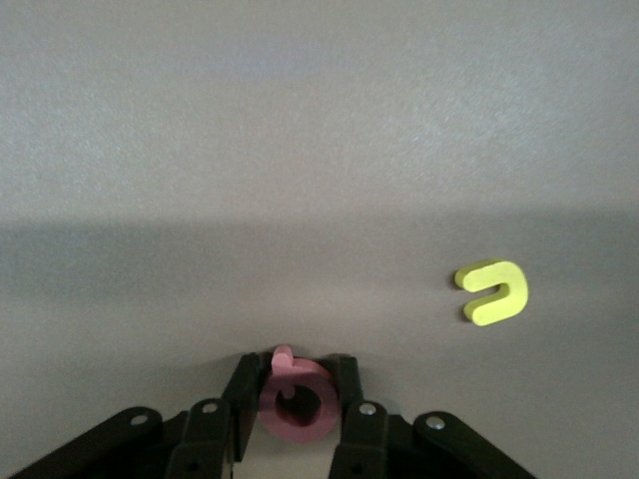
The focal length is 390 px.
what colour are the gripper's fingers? black
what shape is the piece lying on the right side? it's a curved u shape turned on its side, with the opening facing left.
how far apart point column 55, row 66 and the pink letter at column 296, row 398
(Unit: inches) 6.0
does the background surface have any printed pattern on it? no, it's a plain surface with just a fine grainy look and some soft shadow bands.
